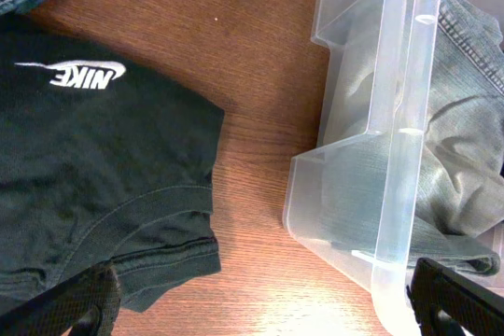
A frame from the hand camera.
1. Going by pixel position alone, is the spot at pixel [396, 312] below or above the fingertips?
In the picture, the spot at pixel [396, 312] is below the fingertips.
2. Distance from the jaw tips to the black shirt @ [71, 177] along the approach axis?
7.9 cm more.
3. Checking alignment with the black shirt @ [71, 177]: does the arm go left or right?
Left for the black shirt @ [71, 177].
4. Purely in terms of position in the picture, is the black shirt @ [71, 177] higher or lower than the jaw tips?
In the picture, the black shirt @ [71, 177] appears higher than the jaw tips.
